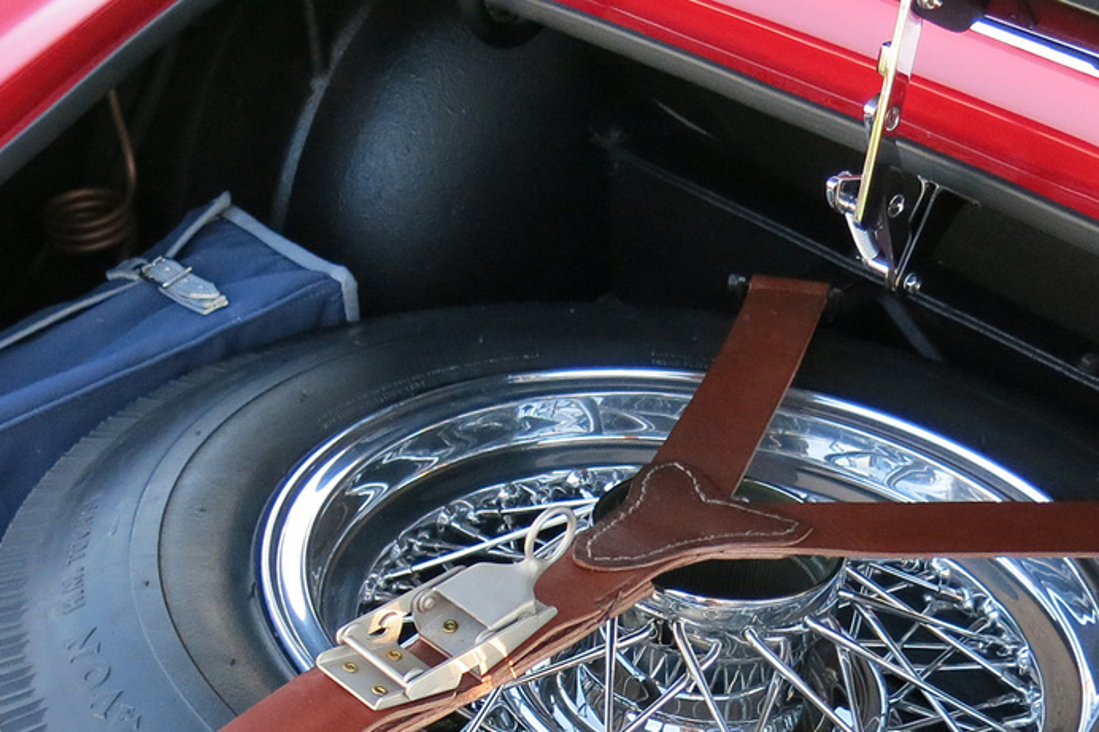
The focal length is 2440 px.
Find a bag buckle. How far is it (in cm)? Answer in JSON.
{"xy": [450, 623], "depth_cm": 108.6}
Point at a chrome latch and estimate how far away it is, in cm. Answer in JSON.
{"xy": [877, 178], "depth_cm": 120.8}
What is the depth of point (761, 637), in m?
1.268
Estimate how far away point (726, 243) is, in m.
1.510
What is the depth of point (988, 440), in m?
1.301
